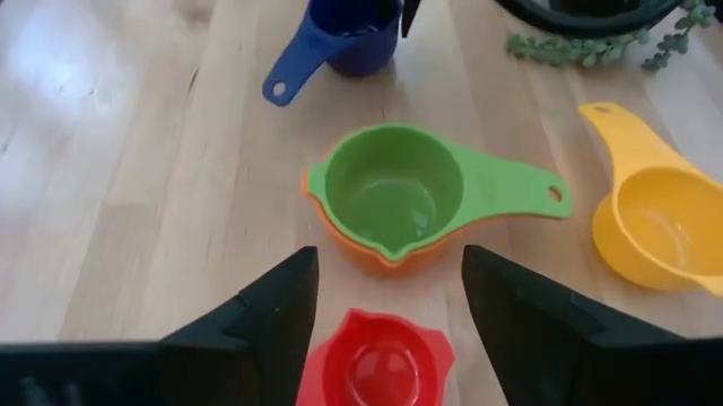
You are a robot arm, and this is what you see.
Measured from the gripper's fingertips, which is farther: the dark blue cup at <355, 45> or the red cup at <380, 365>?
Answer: the dark blue cup
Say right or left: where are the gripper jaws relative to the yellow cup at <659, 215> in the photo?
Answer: left
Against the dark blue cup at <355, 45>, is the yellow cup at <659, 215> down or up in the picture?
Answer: down
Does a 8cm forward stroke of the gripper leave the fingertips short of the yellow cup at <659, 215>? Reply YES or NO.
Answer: YES
